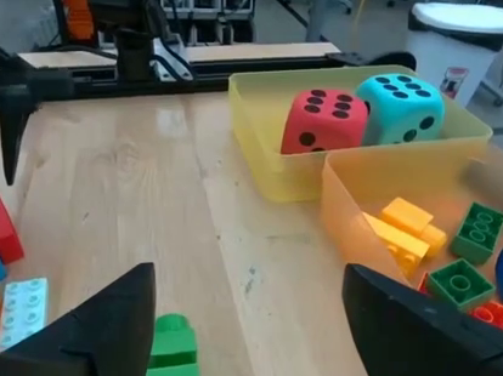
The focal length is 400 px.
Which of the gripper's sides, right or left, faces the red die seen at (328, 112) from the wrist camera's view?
Right.
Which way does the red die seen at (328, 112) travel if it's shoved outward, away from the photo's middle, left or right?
Right.
